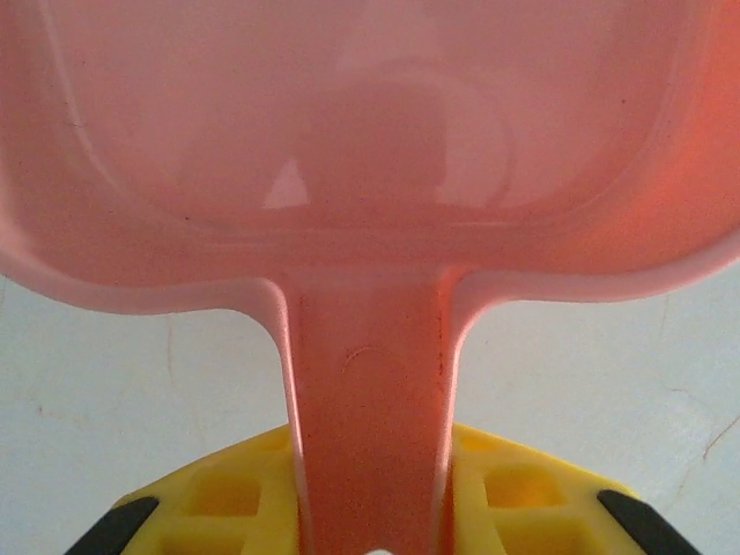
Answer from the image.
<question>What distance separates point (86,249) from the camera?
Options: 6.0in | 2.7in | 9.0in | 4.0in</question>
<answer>2.7in</answer>
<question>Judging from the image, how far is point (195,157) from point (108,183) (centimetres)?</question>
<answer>1.7cm.</answer>
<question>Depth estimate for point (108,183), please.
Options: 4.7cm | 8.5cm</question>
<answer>8.5cm</answer>
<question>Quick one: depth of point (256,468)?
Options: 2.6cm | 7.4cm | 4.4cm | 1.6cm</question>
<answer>7.4cm</answer>
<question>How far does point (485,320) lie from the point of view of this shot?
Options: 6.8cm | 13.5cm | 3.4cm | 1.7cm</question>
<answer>13.5cm</answer>
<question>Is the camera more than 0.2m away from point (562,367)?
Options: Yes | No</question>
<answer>No</answer>
